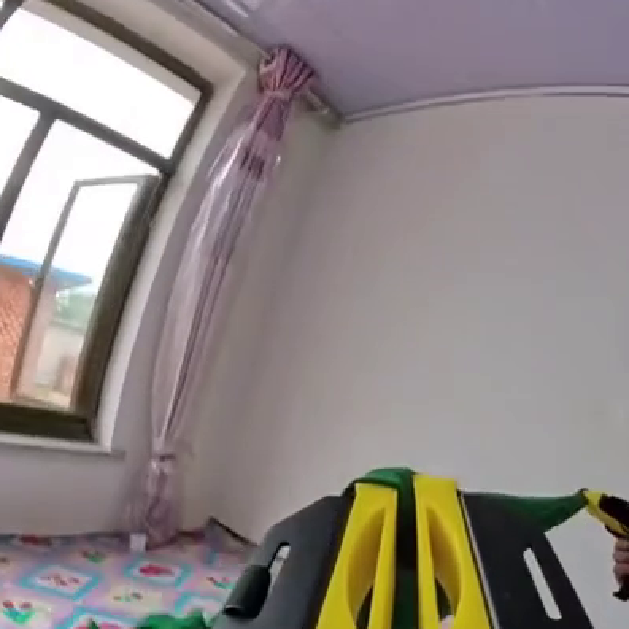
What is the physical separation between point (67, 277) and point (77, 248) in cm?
14.1

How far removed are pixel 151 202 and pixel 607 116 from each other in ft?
6.994

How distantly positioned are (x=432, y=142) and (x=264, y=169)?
2.692 ft

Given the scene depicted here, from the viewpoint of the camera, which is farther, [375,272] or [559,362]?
[375,272]

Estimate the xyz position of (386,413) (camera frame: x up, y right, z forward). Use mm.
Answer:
(-394, 287, 1770)

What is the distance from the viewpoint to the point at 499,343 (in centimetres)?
158.1

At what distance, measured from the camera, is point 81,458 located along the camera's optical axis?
176.8 centimetres

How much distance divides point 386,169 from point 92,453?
191.0 centimetres

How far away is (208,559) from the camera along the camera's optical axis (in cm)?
180.1

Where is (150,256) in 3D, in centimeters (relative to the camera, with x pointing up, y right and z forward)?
(31.2, -78.4, 218.5)

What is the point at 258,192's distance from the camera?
2.264 m

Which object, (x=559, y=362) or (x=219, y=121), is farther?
(x=219, y=121)

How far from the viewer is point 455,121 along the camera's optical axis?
218.8 centimetres

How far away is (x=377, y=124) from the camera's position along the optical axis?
8.303 ft

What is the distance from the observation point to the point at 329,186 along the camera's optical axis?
2.543 meters

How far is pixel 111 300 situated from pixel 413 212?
1.458m

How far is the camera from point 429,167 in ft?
7.068

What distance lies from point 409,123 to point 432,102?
0.576 feet

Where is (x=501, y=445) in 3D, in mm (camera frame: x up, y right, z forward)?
(-433, 650, 1426)

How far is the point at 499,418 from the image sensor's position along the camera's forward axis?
4.815 feet

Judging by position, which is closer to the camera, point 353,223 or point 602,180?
point 602,180
